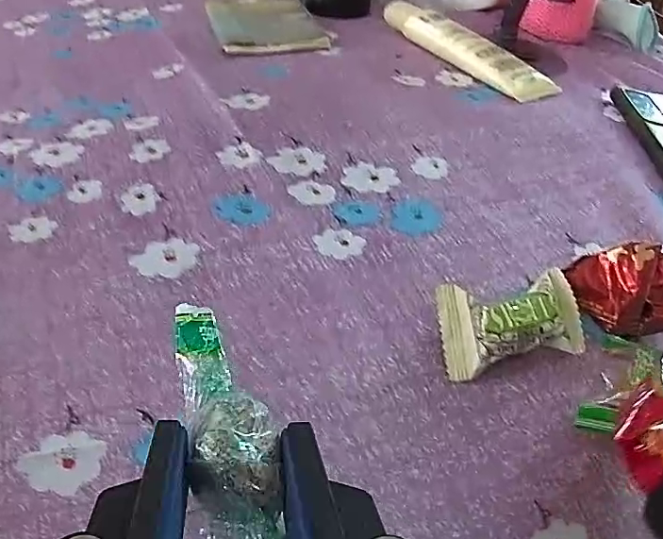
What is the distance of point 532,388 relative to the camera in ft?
0.630

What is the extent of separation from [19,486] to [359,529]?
114 millimetres

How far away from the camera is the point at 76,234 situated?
0.751 ft

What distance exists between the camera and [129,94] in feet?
1.072

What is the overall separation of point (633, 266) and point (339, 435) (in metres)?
0.130

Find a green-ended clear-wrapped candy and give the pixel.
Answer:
[229, 448]

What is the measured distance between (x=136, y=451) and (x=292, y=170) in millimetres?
157

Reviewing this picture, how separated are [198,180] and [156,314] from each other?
8.4cm

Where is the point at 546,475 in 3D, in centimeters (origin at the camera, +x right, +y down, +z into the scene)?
(7.0, 6.3, 16.7)

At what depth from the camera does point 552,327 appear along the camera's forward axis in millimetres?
192

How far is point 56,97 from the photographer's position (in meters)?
0.324

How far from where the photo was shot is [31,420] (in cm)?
16.2

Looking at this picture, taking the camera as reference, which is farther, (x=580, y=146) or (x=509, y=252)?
(x=580, y=146)

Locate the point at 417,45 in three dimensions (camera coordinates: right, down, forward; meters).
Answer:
(0.070, -0.170, 0.420)

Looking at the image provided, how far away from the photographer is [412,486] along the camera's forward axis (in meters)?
0.162

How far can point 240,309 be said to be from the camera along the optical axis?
0.207 meters

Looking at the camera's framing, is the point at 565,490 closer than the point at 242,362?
Yes
